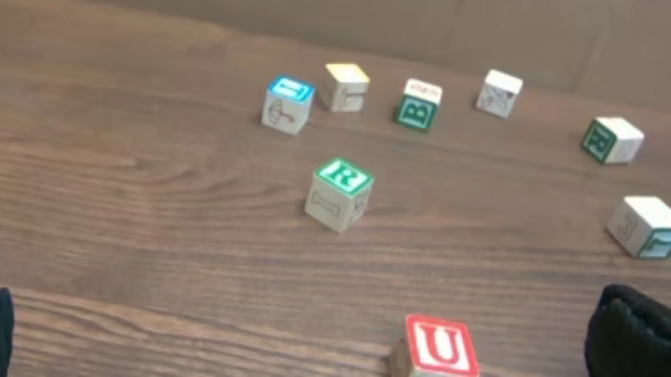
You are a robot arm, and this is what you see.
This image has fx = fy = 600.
**Estimate the camera's range to the pale cube at (646, 226). [centimeters] Number only.**
39.1

**How far should the jaws open to grab the blue-lettered cube at (287, 94) in centimeters? Number only.**
3.5

